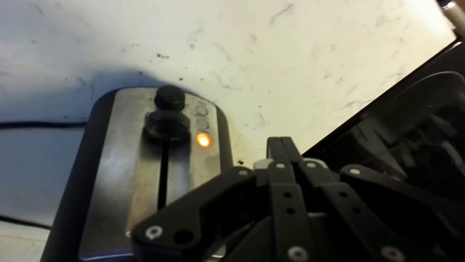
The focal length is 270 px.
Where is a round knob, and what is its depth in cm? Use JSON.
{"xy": [170, 98], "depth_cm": 25.9}
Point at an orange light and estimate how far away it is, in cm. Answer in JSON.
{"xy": [203, 139], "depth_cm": 25.5}
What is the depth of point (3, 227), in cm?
42.6
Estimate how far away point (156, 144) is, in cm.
22.9
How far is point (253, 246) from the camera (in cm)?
8.3
